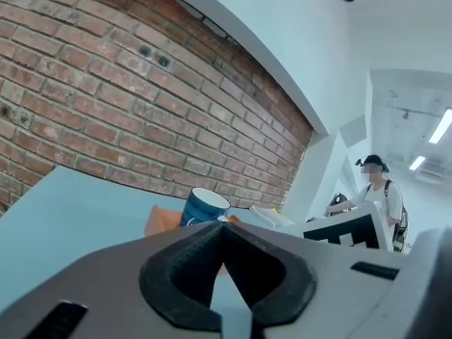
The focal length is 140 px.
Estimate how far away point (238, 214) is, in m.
0.655
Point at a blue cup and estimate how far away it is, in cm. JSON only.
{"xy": [204, 206], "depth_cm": 20.9}
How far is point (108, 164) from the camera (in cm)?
39.9
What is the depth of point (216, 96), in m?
0.542
